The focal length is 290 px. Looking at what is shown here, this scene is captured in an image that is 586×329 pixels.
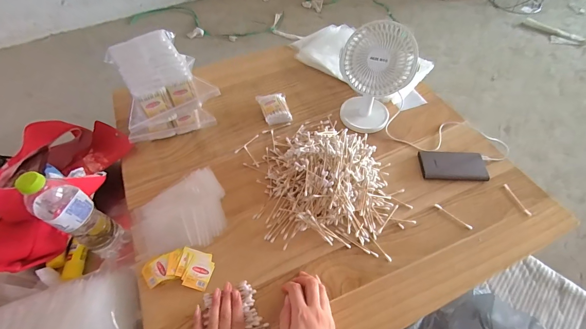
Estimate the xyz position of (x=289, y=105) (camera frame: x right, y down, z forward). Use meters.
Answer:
(-0.010, -0.153, 0.748)

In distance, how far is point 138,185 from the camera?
1.976 ft

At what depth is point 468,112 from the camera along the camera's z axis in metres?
1.512

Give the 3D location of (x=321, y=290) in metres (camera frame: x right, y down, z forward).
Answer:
(0.043, 0.194, 0.448)

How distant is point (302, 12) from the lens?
2041 millimetres

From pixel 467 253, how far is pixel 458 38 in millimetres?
1817

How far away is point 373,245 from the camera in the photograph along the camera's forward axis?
525mm

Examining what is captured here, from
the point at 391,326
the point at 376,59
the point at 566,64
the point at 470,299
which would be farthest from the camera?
the point at 566,64

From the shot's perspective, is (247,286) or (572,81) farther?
(572,81)

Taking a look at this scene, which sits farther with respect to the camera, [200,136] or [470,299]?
[470,299]

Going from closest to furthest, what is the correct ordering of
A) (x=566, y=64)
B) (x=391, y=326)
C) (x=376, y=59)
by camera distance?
1. (x=391, y=326)
2. (x=376, y=59)
3. (x=566, y=64)

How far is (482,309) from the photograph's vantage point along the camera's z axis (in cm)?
77.0

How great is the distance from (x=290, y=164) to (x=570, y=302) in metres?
1.108

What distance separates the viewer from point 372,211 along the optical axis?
55.3 cm

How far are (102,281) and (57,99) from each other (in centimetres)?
169.6

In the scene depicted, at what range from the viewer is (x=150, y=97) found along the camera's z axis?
557 millimetres

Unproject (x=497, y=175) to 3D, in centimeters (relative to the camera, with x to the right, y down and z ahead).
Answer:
(43.3, 2.3, 61.6)

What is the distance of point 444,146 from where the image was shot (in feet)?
2.154

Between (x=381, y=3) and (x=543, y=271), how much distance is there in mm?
1944

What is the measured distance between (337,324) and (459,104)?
57.89 inches

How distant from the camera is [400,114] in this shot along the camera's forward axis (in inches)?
28.19

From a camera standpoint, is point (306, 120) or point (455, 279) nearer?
point (455, 279)

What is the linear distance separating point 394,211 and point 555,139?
4.471 ft
